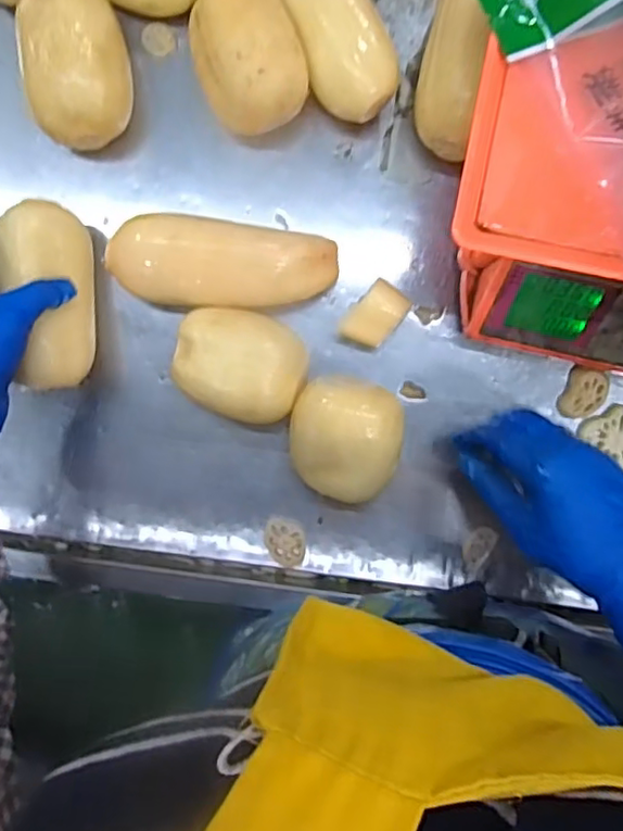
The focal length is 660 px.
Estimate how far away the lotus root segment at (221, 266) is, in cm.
50.6
